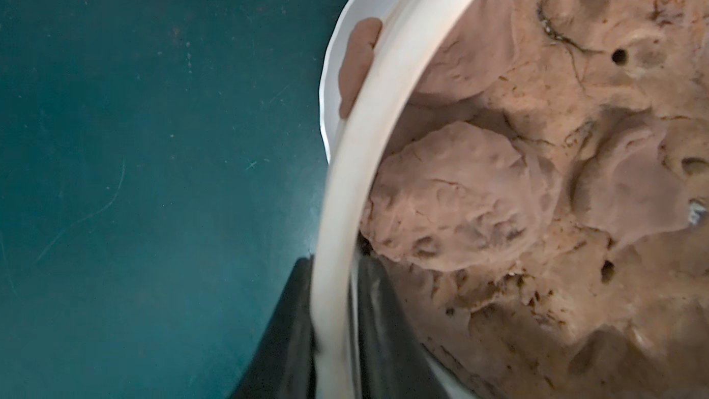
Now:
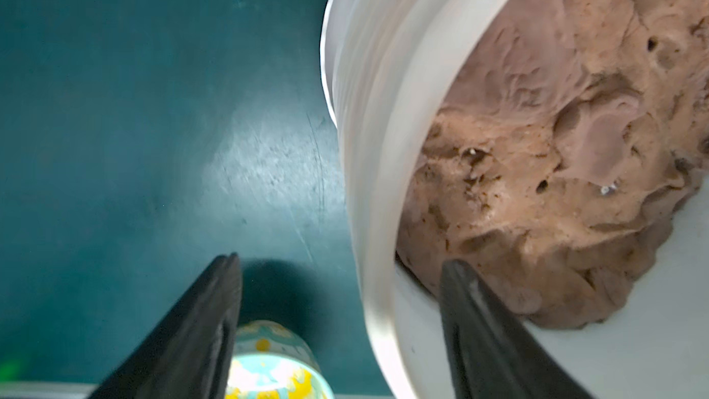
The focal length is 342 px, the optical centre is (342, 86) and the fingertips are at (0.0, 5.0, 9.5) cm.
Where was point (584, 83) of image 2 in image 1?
[563, 165]
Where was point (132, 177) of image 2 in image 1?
[214, 349]
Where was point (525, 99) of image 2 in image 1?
[507, 231]
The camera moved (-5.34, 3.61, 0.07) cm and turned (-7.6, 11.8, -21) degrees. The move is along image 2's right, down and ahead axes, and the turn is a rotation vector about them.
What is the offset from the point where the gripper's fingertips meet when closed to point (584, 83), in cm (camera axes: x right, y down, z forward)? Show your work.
Match in image 1: (563, 165)
Lens distortion: small
With the camera's turn undone = (563, 165) rotated by (7.6, -11.8, 21) degrees = (441, 167)
Disparity in x = 441 - 584 = -143 px
Pixels from centre = 441 - 342 = 99 px
Depth = (focal length × move right - pixels from centre × move ahead) / disparity = (342 × (-5.34) - 99 × 0.07) / (-143) = (-1826.28 - 6.93) / (-143) = -1833.21 / (-143) = 12.8 cm
Right of the camera = (x - centre x) × depth / focal length = (584 - 342) × 12.8 / 342 = 9.1 cm
Down from the camera = (y - centre y) × depth / focal length = (83 - 86) × 12.8 / 342 = -0.1 cm
From the fingertips = (right, down, depth) - fingertips = (9.1, -0.1, 12.8) - (0.0, 5.0, 9.5) = (9.1, -5.1, 3.3) cm
Between the fingers? no
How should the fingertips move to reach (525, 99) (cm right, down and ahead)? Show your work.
Match in image 1: (507, 231)
Lens distortion: small
With the camera's turn undone = (507, 231) rotated by (7.6, -11.8, 21) degrees = (375, 206)
Disparity in x = 375 - 525 = -150 px
Pixels from centre = 375 - 342 = 33 px
Depth = (focal length × move right - pixels from centre × move ahead) / disparity = (342 × (-5.34) - 33 × 0.07) / (-150) = (-1826.28 - 2.31) / (-150) = -1828.59 / (-150) = 12.2 cm
Right of the camera = (x - centre x) × depth / focal length = (525 - 342) × 12.2 / 342 = 6.5 cm
Down from the camera = (y - centre y) × depth / focal length = (99 - 86) × 12.2 / 342 = 0.5 cm
From the fingertips = (right, down, depth) - fingertips = (6.5, 0.5, 12.2) - (0.0, 5.0, 9.5) = (6.5, -4.5, 2.7) cm
Between the fingers? no
